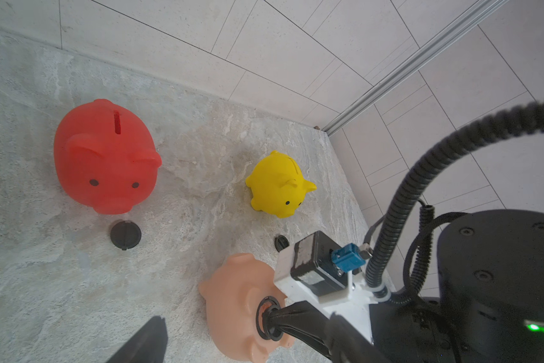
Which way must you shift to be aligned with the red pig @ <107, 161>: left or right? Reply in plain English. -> Aligning the TCP with the red pig @ <107, 161> requires a shift to the left.
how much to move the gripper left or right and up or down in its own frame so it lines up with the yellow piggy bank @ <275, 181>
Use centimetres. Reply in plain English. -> To center the yellow piggy bank @ <275, 181> on the tool axis, the gripper moves 4.9 centimetres to the right and 5.5 centimetres down.
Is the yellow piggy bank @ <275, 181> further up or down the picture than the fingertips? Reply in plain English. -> The yellow piggy bank @ <275, 181> is further up in the picture.
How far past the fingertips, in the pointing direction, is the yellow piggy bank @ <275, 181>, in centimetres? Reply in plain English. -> The approach-axis offset between the TCP and the yellow piggy bank @ <275, 181> is 29.2 centimetres.
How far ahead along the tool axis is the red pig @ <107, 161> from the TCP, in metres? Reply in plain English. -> In the pointing direction, the distance still to close between the jaws and the red pig @ <107, 161> is 0.145 metres.
